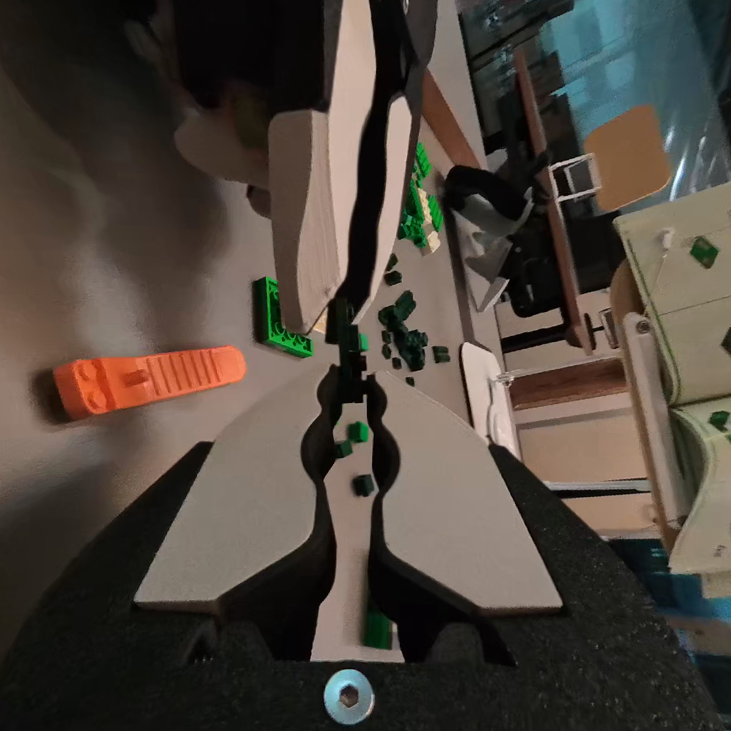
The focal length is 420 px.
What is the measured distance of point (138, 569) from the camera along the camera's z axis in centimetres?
6.3

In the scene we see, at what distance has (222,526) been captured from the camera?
0.072 meters

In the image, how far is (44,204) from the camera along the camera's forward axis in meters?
0.130

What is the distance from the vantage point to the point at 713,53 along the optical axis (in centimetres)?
364.8

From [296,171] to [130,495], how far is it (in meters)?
0.107

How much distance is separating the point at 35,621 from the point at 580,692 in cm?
7.5

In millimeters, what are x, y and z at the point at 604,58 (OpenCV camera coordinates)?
(2086, -2668, 4083)

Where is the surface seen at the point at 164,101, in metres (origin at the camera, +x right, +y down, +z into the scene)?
(-0.084, -0.108, 0.184)

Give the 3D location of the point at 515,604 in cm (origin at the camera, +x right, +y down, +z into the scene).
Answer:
(2.2, 3.6, 6.1)

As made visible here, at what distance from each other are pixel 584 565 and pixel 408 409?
0.051 m

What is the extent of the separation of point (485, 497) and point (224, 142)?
0.123 m

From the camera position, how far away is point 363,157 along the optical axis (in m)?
0.153

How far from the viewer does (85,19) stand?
16.1 cm

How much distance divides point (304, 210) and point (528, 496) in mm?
87

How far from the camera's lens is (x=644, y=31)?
393.1cm

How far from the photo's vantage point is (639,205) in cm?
363.6

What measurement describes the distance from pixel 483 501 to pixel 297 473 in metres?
0.037

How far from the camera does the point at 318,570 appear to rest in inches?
2.65
